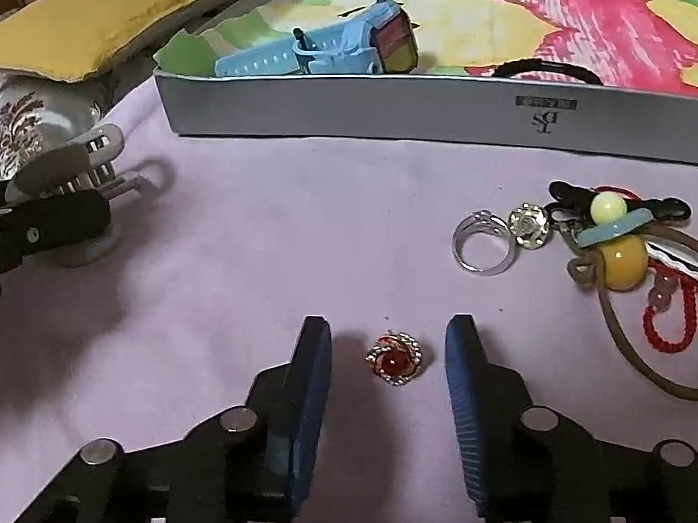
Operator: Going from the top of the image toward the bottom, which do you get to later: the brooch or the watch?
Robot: the brooch
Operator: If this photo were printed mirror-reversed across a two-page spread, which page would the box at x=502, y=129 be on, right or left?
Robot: left
